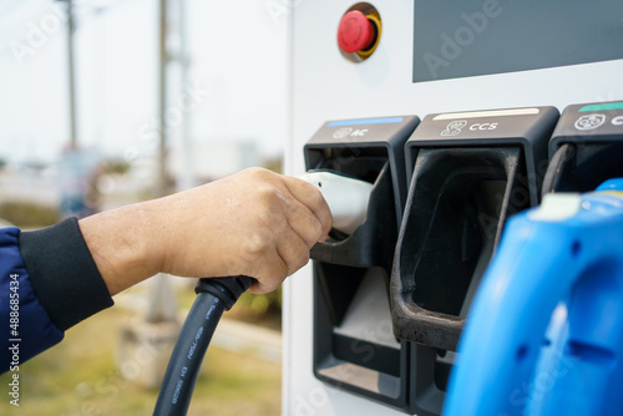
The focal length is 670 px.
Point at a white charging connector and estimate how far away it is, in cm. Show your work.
Position in the image: (343, 198)
Endpoints: (319, 171), (363, 222)
Apparent size = sqrt((363 - 319)**2 + (222 - 171)**2) = 67 px
Physical size ~ 5.9 cm
Distance = focal length * physical size / apparent size = 670 * 5.9 / 67 = 59.0 cm
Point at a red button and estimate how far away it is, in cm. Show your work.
Position in the image: (355, 33)
Endpoints: (351, 52), (358, 10)
Apparent size = sqrt((358 - 351)**2 + (52 - 10)**2) = 43 px
Physical size ~ 4.0 cm
Distance = focal length * physical size / apparent size = 670 * 4.0 / 43 = 62.3 cm
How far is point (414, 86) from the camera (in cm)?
61.1
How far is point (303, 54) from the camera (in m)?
0.696
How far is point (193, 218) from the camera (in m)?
0.564
